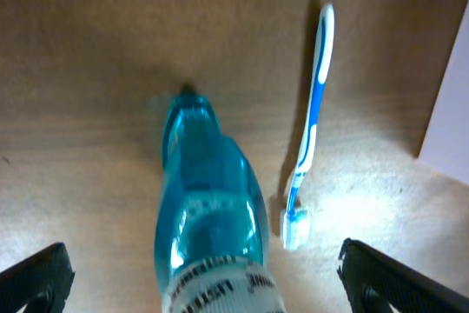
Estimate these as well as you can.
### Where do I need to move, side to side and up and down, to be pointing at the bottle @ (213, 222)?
right by 2 mm, up by 20 mm

